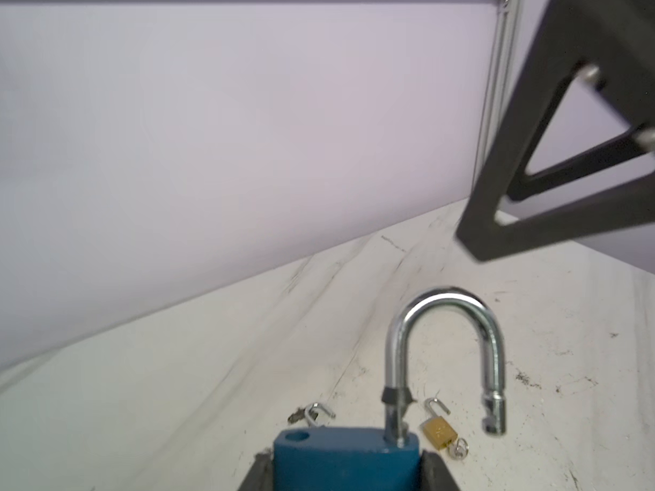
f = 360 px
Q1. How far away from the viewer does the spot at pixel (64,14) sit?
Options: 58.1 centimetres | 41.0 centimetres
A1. 41.0 centimetres

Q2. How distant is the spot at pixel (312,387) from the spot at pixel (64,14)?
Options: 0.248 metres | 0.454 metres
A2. 0.454 metres

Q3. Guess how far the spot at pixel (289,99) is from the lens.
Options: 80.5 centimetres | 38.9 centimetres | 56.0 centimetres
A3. 56.0 centimetres

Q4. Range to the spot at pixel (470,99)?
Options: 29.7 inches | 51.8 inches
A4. 29.7 inches

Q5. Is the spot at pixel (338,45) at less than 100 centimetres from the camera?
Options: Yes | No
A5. Yes

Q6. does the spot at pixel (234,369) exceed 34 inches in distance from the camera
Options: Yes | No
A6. No

